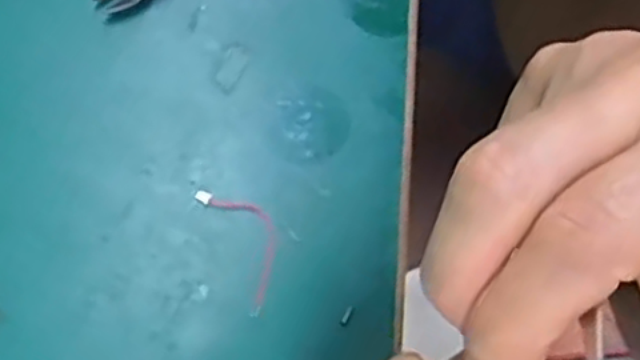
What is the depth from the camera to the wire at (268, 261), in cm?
26.7
